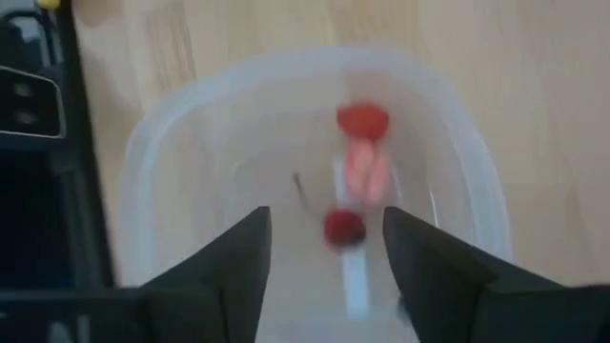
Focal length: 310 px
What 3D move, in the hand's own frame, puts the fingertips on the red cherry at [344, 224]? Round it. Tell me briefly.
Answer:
I'd say 1 cm to the right, 2 cm down and 4 cm forward.
